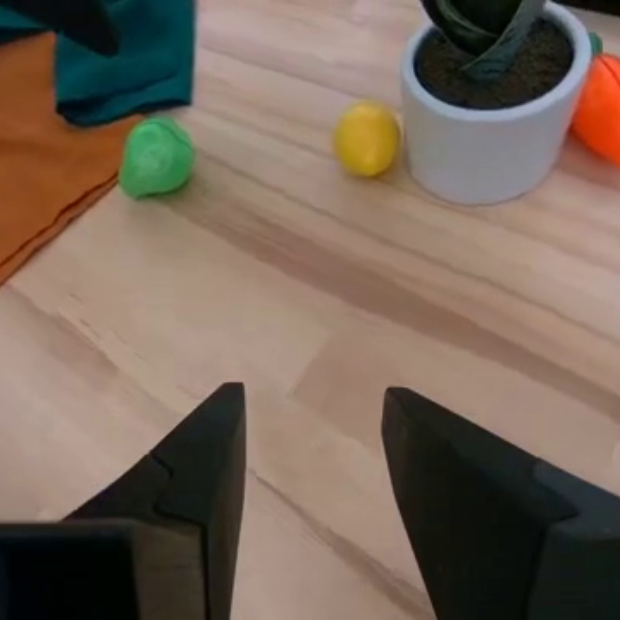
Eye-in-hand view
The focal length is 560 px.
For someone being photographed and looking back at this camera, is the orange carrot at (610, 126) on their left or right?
left
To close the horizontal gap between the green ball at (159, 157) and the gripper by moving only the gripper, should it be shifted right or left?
left
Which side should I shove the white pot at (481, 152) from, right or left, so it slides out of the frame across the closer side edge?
left
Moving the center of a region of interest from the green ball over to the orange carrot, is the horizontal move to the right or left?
right
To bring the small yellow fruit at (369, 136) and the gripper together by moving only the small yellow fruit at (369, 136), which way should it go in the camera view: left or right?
left
